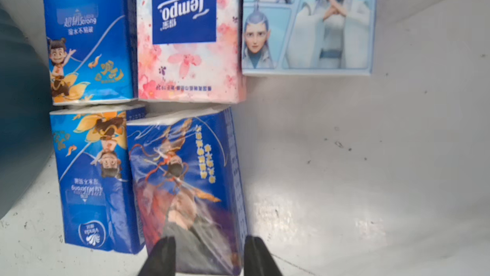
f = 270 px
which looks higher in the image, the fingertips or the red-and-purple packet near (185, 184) the red-and-purple packet near (185, 184)
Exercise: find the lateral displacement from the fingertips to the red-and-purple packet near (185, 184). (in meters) 0.012 m left
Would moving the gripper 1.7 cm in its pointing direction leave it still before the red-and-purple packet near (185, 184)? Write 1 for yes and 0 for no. 1
